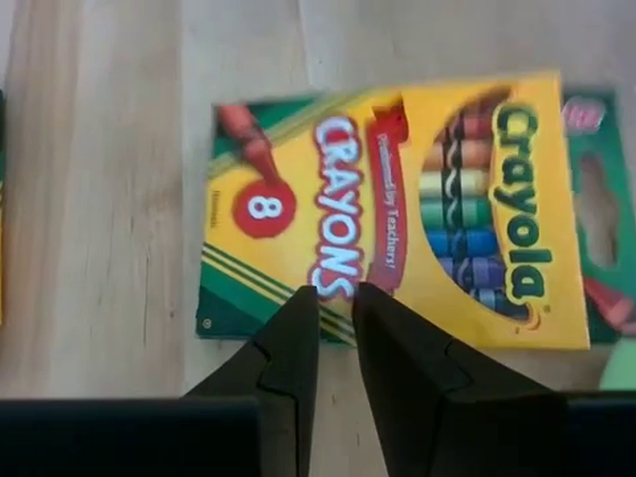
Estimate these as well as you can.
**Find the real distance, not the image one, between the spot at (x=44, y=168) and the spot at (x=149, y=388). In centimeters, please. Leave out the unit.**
9.1

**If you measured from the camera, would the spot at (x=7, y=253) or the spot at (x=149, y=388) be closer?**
spot at (x=149, y=388)

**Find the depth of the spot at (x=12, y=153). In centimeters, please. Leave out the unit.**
15.8

